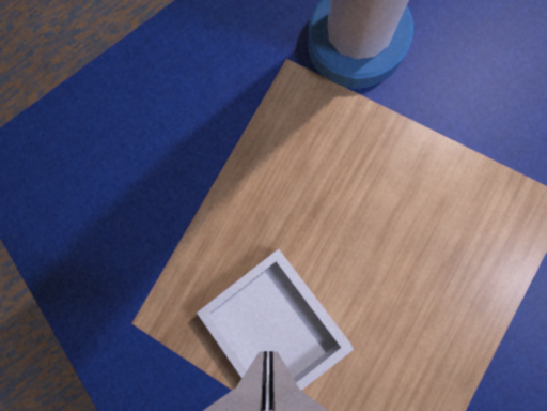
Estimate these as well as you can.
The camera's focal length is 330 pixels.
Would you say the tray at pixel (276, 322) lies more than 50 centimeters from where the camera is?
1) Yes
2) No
2
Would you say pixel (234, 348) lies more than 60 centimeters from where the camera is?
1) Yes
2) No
2
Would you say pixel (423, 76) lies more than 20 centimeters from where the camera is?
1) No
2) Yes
2
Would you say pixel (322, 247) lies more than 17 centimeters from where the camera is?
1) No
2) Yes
2
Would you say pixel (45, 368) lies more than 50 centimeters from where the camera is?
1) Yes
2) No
1
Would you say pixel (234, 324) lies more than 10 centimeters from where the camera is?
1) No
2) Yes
2
